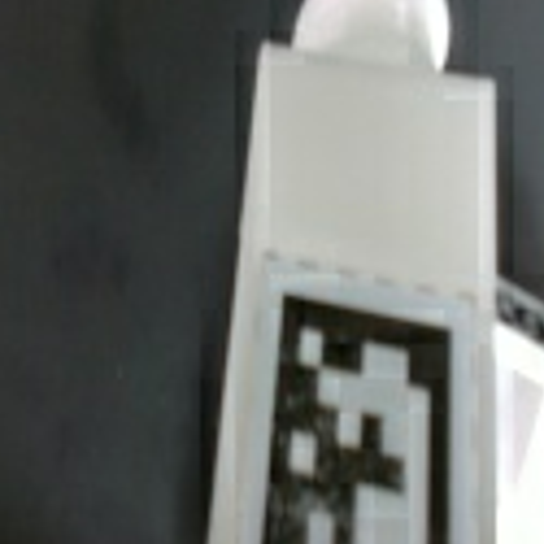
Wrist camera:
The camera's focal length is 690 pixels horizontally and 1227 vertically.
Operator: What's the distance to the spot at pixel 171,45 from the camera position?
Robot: 17.8 centimetres.
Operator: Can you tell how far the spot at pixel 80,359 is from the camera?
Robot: 19.2 centimetres.
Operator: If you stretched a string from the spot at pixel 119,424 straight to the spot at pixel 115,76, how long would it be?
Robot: 5.4 centimetres.
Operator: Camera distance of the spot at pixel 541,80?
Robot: 17.3 centimetres.
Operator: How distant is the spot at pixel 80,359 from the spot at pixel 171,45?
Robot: 5.6 centimetres.
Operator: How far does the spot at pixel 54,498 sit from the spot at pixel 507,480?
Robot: 12.7 centimetres.
